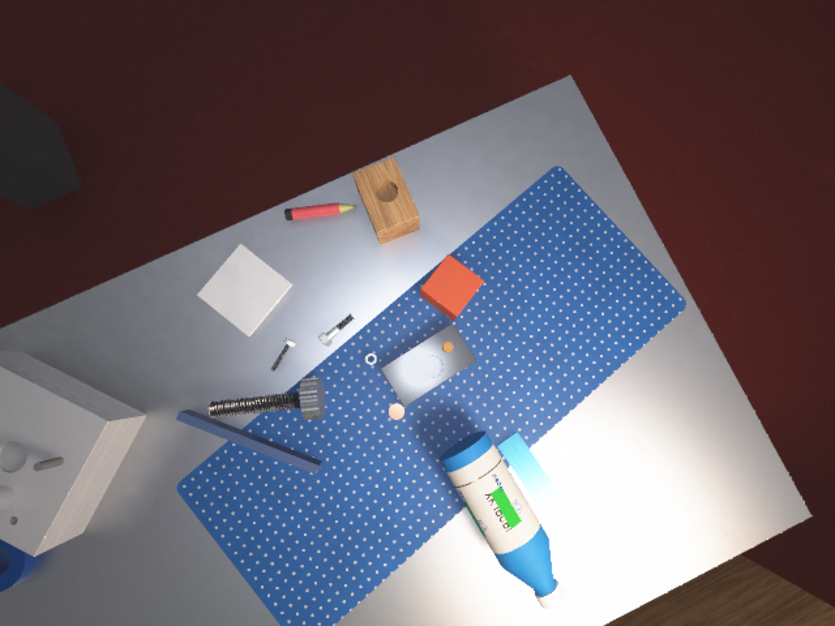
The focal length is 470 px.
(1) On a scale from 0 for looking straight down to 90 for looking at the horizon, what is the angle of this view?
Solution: 7°
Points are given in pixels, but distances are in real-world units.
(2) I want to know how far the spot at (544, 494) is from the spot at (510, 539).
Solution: 8.4 cm
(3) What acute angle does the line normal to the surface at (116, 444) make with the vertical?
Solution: 90°
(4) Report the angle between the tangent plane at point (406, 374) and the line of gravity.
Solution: 90°
